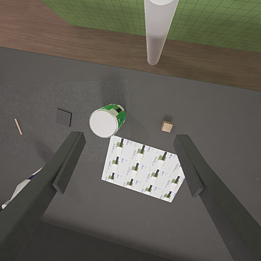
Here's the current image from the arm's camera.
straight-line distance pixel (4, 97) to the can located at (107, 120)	44 centimetres.
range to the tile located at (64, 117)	41 centimetres.
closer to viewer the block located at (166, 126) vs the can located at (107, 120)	The can.
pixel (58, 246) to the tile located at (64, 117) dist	64 centimetres.
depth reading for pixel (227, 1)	46 centimetres.
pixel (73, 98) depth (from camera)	39 centimetres.
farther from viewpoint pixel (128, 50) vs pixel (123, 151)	Pixel (128, 50).
